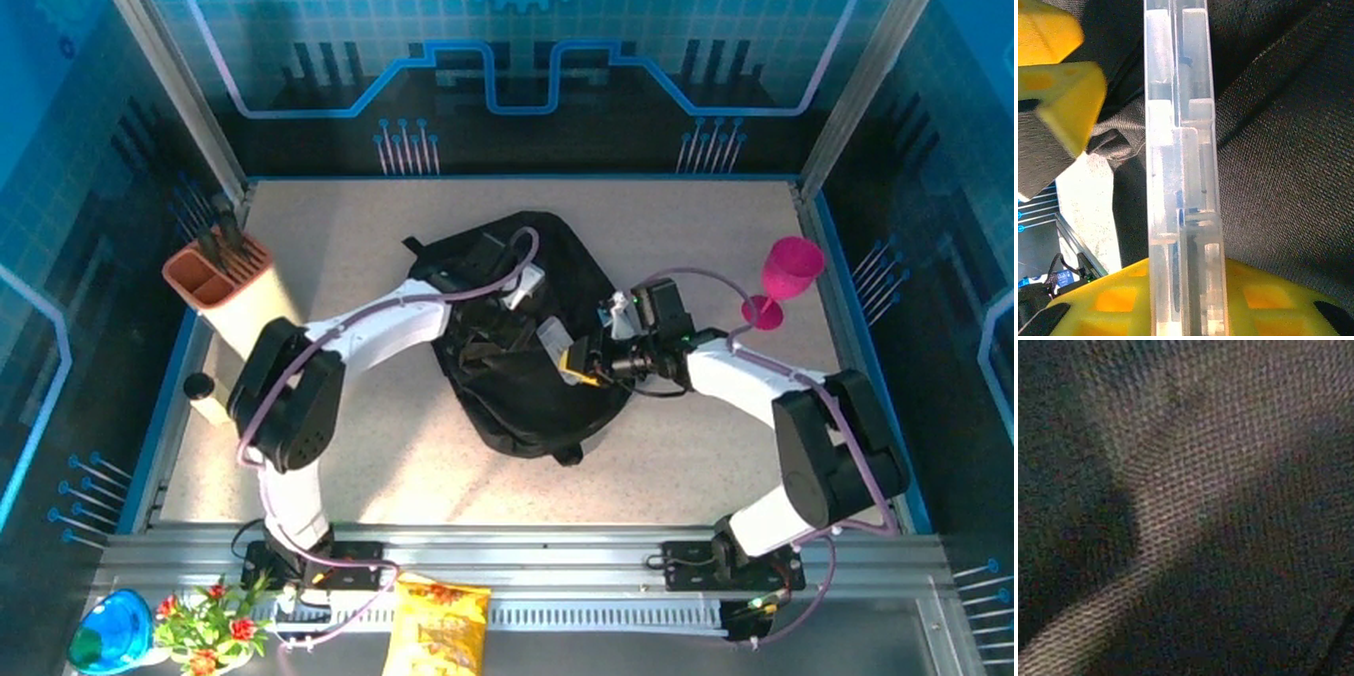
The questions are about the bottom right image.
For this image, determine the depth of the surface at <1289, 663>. Looks like 109 millimeters.
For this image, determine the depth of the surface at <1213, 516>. Looks like 106 millimeters.
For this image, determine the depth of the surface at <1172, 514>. Looks like 105 millimeters.
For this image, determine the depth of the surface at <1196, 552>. Looks like 106 millimeters.
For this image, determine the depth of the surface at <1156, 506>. Looks like 104 millimeters.
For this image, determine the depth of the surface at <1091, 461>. Looks like 101 millimeters.
